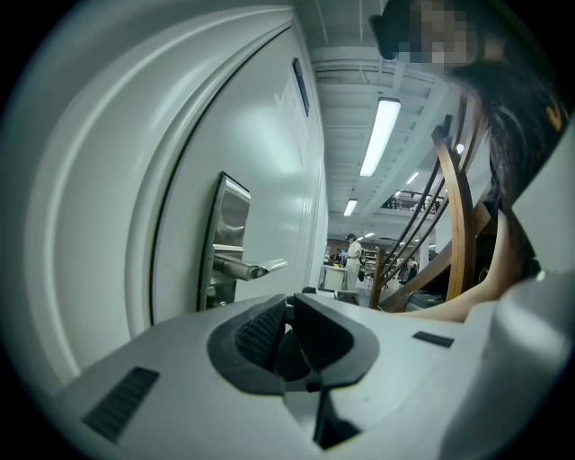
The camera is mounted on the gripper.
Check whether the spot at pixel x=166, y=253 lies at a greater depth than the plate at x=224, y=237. No
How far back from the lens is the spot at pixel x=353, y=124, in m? Around 1.293 m
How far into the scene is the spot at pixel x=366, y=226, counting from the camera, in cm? Around 431.5 cm
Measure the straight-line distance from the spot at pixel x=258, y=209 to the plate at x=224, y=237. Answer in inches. Around 4.6 in
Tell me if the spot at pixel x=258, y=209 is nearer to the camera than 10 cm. No
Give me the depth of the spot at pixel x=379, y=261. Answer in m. Around 2.420 m
